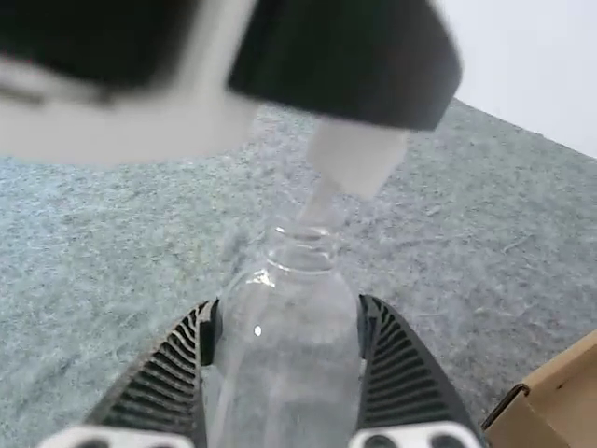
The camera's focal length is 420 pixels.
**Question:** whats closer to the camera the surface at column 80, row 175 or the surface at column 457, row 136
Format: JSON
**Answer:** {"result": "surface at column 80, row 175"}

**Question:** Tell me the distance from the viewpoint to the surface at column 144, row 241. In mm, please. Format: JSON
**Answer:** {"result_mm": 278}

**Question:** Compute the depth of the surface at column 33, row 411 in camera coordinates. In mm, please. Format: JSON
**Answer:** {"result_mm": 206}

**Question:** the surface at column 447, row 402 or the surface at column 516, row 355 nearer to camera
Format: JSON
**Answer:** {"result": "surface at column 447, row 402"}

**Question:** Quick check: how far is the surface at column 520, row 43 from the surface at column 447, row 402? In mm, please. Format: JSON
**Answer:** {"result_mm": 391}

